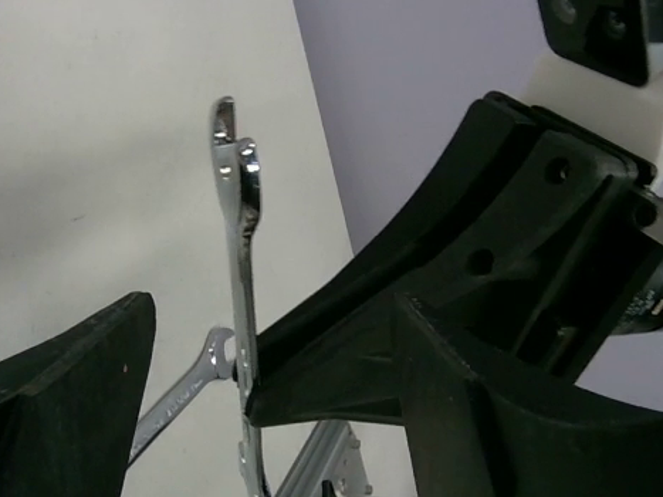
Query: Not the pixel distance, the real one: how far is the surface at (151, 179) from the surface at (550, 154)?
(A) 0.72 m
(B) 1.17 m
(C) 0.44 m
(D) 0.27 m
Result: D
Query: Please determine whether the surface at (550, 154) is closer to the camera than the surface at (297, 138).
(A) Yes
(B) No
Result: A
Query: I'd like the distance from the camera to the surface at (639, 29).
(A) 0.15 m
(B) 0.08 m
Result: A
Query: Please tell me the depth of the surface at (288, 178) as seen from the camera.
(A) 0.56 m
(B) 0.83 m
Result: A
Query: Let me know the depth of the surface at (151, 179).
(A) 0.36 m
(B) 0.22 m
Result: A
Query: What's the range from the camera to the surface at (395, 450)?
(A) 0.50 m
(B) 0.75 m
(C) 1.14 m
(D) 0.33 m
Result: B
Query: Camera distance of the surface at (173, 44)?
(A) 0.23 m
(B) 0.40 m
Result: B
